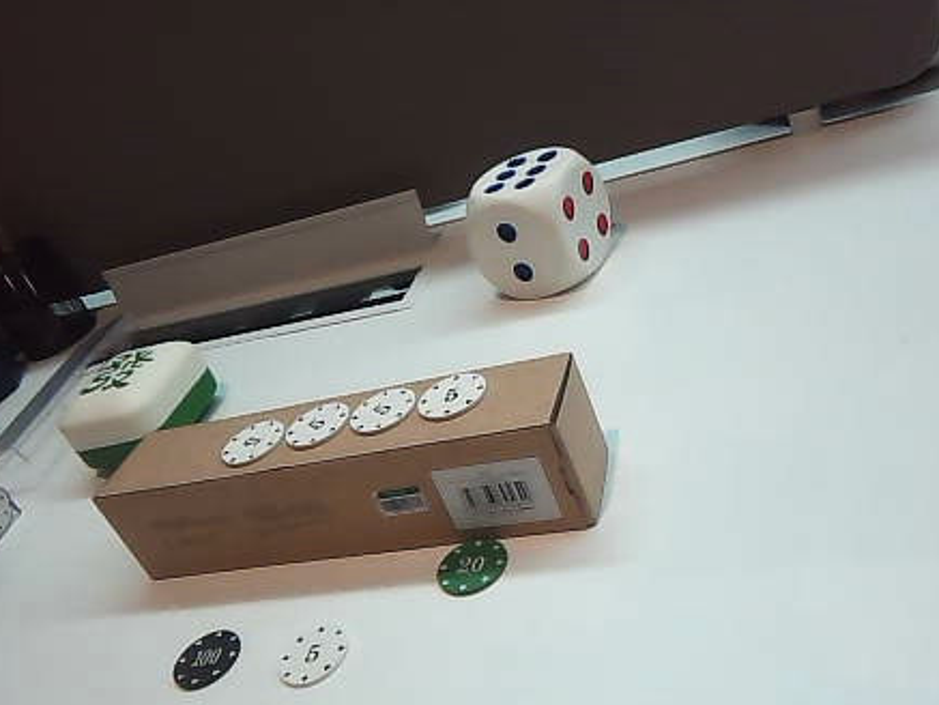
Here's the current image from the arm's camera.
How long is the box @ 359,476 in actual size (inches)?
11.8in

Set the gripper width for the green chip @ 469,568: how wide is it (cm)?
3.8cm

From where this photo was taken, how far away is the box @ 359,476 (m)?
0.514m

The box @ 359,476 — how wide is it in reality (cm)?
9.1cm

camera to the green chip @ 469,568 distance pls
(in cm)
50.4cm

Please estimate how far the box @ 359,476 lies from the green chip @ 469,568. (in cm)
7.6cm

